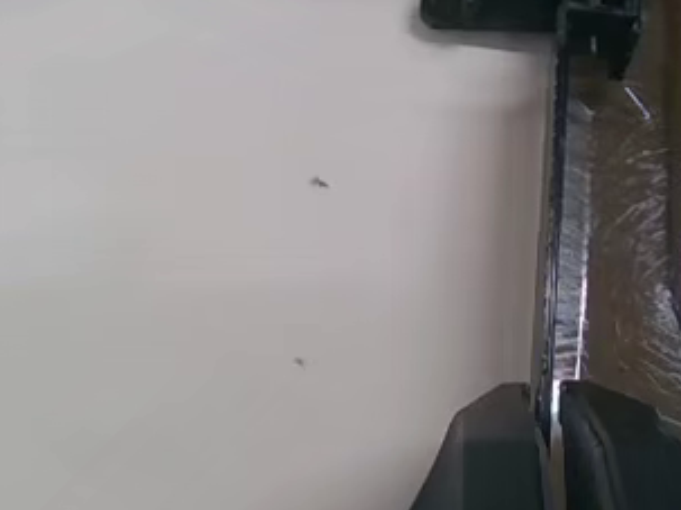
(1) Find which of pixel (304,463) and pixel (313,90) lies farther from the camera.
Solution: Pixel (313,90)
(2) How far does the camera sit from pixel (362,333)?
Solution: Around 10.9 cm
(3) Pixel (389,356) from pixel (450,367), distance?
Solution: Around 0.7 cm
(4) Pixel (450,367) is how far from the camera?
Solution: Around 10.5 cm
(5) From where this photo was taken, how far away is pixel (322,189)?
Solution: Around 11.8 cm
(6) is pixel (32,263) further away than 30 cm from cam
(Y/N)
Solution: N
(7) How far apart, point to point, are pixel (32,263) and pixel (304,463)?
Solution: Around 4.3 cm
